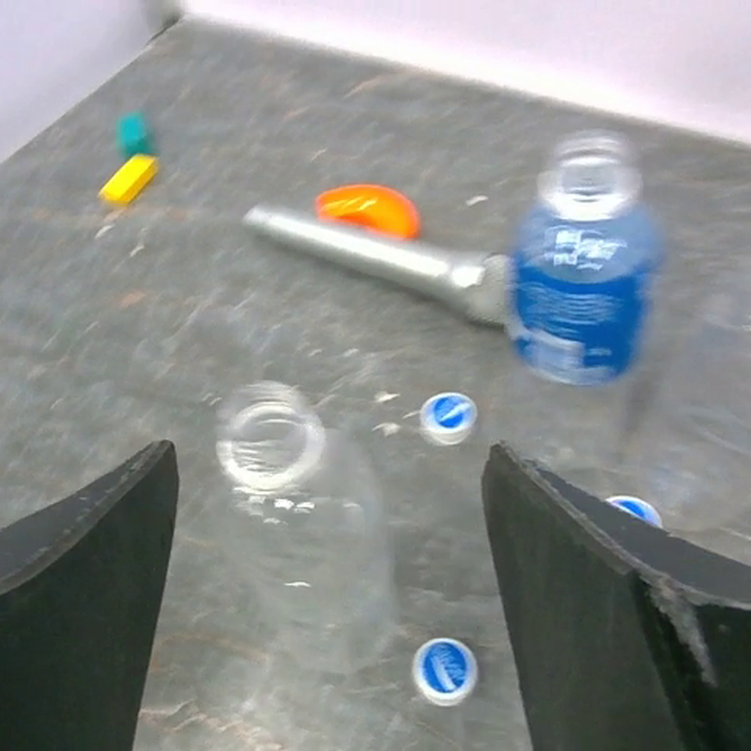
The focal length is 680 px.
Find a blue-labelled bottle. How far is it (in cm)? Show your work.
Position in the image: (587, 254)
Edges: (516, 240), (652, 274)
Apparent size = √((652 − 516)² + (274 − 240)²) = 140 px
Physical size ≈ 5.7 cm
Depth = focal length × physical size ÷ apparent size = 680 × 5.7 ÷ 140 = 27.7 cm
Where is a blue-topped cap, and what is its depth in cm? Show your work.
Position in the image: (445, 668)
Edges: (413, 672), (476, 672)
Apparent size = 476 − 413 = 63 px
Physical size ≈ 3.1 cm
Depth = focal length × physical size ÷ apparent size = 680 × 3.1 ÷ 63 = 33.5 cm
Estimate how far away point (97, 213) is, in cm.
61.2
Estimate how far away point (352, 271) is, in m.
0.52
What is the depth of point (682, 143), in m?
0.55
